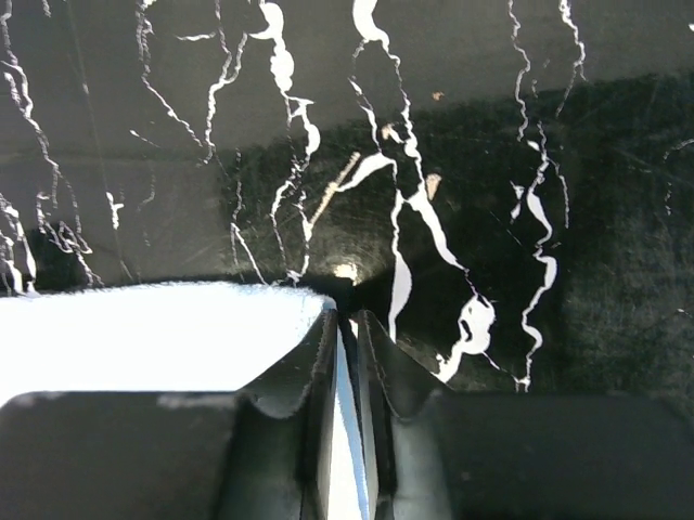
1. Please report the distance between the fingertips and the towel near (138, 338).
107 millimeters
